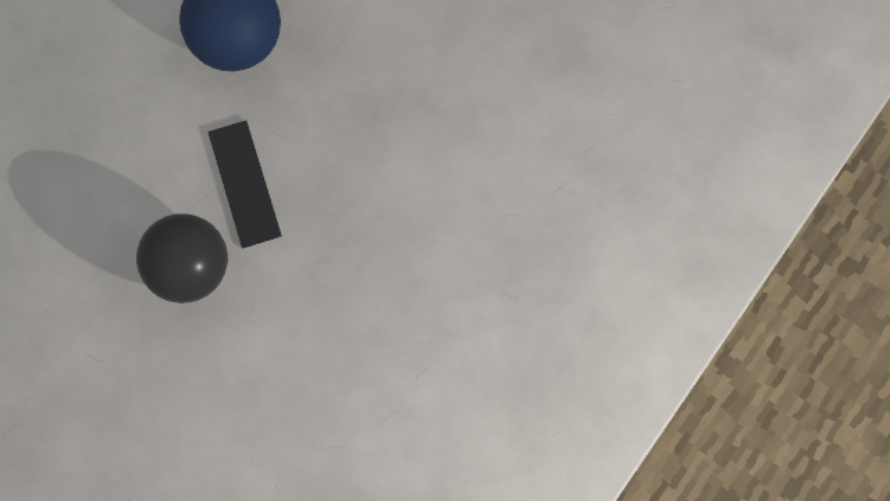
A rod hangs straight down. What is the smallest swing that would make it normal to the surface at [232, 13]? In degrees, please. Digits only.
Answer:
23
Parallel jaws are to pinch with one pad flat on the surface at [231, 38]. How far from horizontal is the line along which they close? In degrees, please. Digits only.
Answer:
41
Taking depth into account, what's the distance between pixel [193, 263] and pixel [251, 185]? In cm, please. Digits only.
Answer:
8.7
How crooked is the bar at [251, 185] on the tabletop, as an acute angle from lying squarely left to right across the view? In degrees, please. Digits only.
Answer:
72
